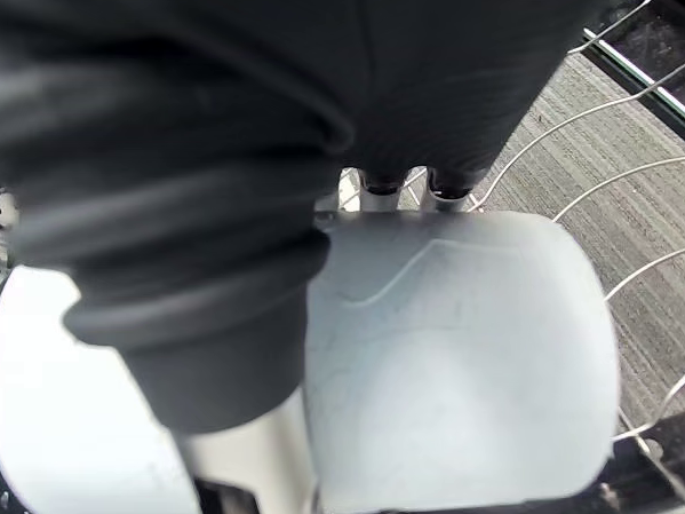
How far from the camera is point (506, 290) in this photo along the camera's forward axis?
93 mm

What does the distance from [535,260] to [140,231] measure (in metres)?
0.095

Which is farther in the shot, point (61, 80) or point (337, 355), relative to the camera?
point (337, 355)

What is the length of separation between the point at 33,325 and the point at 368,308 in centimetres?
8.5

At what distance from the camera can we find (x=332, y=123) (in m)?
0.055

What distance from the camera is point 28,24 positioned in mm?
38

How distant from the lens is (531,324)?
91 mm

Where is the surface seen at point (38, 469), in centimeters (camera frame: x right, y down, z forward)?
(-7.3, 5.1, 7.6)

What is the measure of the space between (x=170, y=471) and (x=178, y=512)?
0.012 m

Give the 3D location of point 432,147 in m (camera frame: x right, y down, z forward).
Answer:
(0.020, -0.024, 0.078)

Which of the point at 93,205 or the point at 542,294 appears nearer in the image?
the point at 93,205

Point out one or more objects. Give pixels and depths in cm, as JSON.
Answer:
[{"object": "cup", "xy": [460, 363], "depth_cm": 8.7}]

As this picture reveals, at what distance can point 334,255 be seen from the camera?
0.093 m

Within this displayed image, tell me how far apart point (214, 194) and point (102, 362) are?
0.066m

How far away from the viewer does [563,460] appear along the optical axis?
87mm

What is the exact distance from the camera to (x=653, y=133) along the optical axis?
0.553 m

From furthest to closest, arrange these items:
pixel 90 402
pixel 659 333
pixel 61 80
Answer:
pixel 659 333, pixel 90 402, pixel 61 80

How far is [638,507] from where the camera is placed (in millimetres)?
121
